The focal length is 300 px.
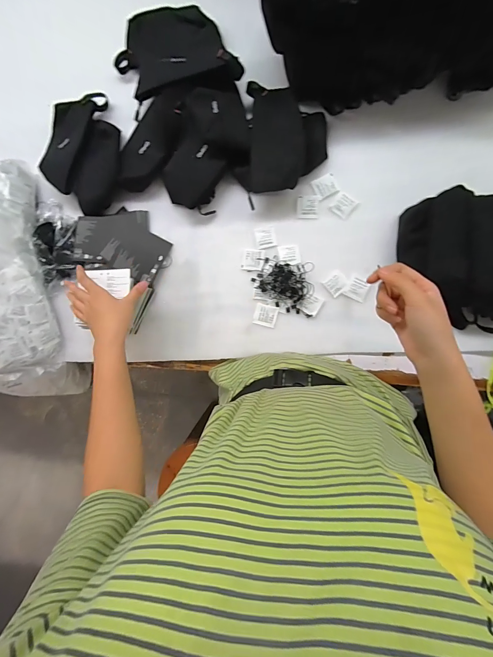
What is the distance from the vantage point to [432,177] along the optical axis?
527mm

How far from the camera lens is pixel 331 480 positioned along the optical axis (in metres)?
0.229

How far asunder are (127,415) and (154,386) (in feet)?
3.360

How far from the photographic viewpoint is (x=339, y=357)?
1.801ft

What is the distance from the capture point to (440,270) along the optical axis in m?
0.471

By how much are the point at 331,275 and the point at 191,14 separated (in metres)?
0.563

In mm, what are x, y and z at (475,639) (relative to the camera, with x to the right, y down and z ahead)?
(117, 159, 152)

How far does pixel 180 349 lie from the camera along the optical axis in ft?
1.947

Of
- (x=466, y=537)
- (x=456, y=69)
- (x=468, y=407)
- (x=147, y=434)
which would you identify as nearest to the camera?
(x=466, y=537)

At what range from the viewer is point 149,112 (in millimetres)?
588

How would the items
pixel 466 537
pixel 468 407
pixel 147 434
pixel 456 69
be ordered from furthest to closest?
pixel 147 434
pixel 456 69
pixel 468 407
pixel 466 537

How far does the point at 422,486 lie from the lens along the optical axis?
0.709 ft

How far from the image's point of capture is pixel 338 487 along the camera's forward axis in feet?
0.728

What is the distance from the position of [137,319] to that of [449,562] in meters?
0.559

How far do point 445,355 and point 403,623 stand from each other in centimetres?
23.8

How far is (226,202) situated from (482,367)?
0.544 meters

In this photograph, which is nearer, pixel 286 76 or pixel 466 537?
pixel 466 537

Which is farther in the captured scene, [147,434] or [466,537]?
[147,434]

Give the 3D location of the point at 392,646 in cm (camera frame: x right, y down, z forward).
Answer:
(7.3, 16.0, 15.0)

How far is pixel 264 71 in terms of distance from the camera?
21.58 inches

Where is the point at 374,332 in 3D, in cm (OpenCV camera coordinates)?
(22.9, 0.7, 53.1)

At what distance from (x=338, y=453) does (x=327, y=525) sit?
0.066 m
